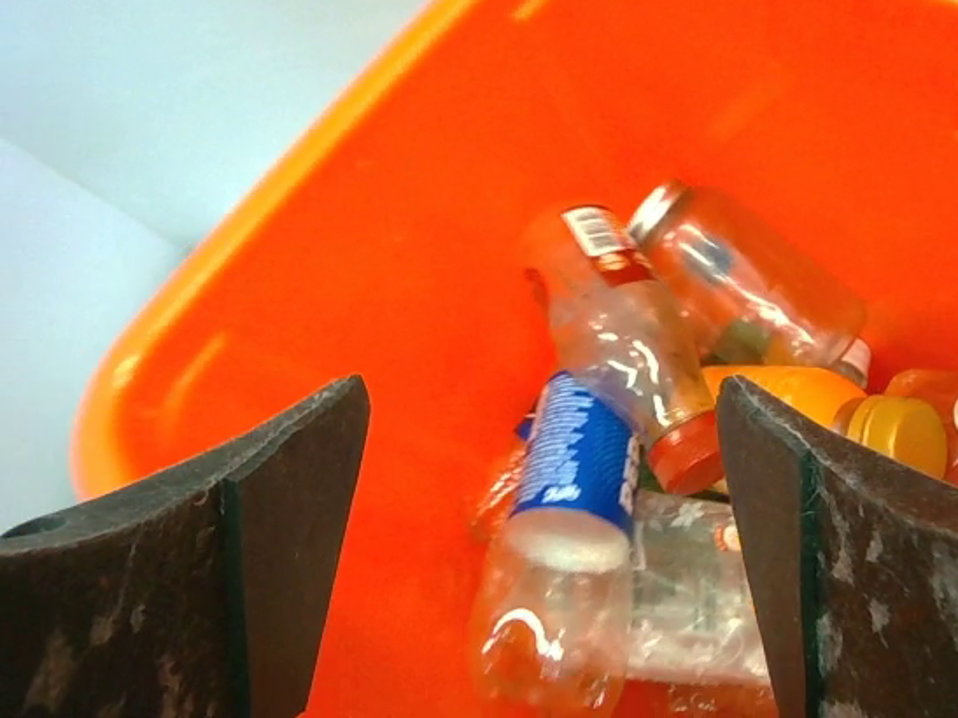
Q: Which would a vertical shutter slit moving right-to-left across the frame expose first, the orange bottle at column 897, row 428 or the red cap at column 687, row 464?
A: the orange bottle
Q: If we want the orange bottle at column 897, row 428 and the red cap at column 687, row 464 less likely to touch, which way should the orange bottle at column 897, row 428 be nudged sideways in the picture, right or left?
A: right
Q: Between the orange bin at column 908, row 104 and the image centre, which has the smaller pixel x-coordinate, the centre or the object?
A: the centre
